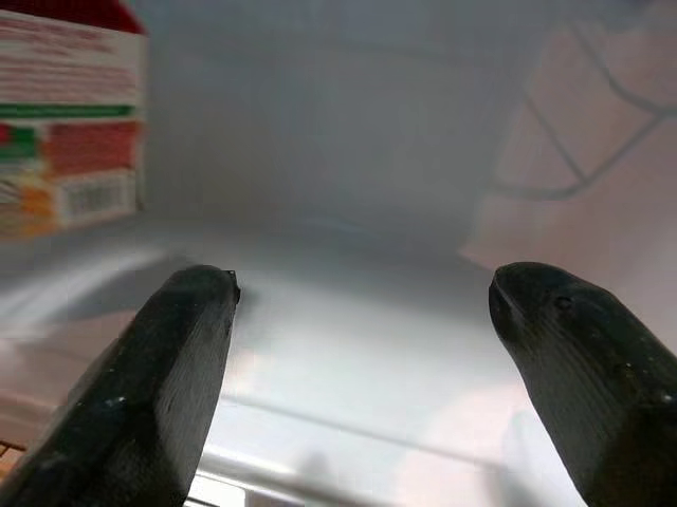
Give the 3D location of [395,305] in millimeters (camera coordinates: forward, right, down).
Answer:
(248, 34, 34)

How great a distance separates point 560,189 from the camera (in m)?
0.24

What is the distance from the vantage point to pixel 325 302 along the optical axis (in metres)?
0.25

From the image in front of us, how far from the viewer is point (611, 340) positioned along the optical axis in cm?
6.4

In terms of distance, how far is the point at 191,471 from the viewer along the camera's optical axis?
0.07 meters

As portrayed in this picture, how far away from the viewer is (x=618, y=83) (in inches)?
8.18

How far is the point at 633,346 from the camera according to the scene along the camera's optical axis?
6.2 cm

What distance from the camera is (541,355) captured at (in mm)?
79

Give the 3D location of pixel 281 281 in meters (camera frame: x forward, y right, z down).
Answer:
(0.262, -0.034, 0.021)

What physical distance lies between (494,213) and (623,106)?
0.09m

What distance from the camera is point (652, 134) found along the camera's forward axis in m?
0.21

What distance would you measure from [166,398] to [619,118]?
244 millimetres

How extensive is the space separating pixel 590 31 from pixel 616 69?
0.073 feet

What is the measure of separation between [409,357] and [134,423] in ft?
0.60

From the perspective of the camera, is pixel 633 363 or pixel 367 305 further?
pixel 367 305

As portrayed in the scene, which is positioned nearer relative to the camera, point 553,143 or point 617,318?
point 617,318

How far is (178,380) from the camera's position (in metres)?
0.06

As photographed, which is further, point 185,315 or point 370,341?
point 370,341

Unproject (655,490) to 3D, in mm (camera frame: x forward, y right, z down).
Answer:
(57, 43, 33)
